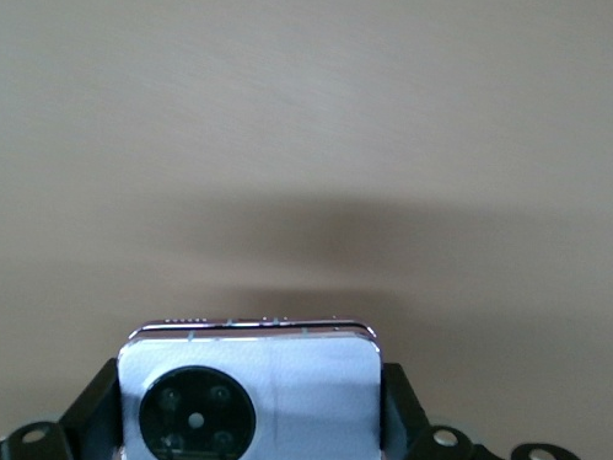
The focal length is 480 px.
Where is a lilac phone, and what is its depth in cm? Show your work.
Pixel: (252, 406)
Endpoints: (122, 402), (380, 402)
Size in the image = 380 - 122 = 258 px
Actual size ≈ 7.4 cm
Depth = focal length × actual size / size in the image = 480 × 7.4 / 258 = 13.8 cm
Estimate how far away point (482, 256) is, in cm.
22.7
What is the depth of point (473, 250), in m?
0.227
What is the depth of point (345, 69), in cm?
22.2
